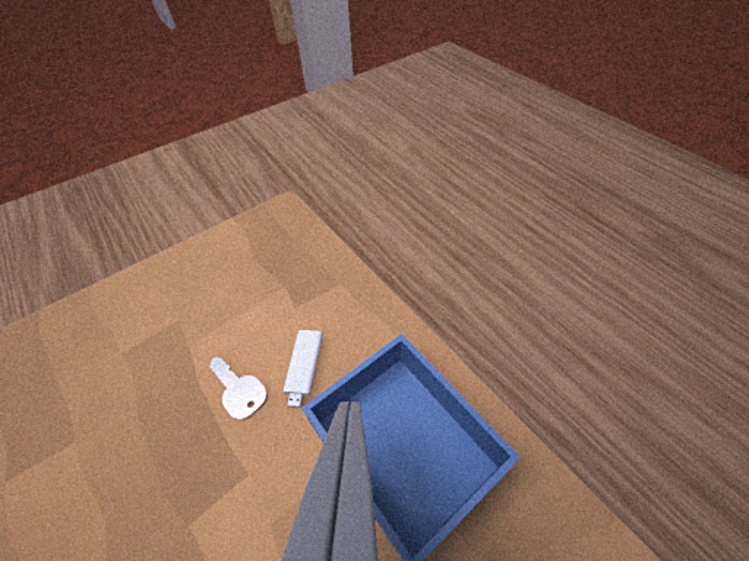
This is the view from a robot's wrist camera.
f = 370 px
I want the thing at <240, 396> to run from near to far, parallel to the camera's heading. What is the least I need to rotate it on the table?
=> roughly 43°
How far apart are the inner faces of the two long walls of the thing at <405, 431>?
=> roughly 5.6 cm
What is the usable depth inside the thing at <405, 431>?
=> roughly 2.4 cm
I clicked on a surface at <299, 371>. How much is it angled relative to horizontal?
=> roughly 1°
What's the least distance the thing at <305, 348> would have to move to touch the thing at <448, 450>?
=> roughly 1.0 cm
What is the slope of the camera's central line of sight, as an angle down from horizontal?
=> roughly 53°
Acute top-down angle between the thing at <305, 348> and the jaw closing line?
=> roughly 84°
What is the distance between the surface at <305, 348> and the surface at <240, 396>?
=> roughly 4.2 cm
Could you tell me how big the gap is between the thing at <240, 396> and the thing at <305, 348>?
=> roughly 0.9 cm
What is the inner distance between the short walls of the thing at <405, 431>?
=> roughly 7.1 cm
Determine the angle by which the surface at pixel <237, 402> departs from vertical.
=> roughly 90°
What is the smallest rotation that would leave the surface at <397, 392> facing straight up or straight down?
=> roughly 0°
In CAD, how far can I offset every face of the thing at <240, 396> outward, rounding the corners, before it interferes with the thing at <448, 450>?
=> roughly 2.8 cm
